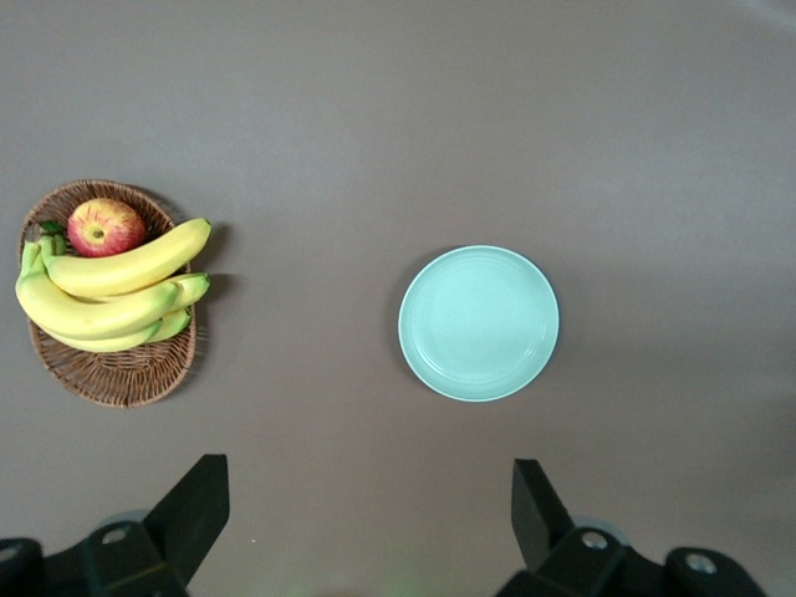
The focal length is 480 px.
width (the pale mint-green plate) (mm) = 198
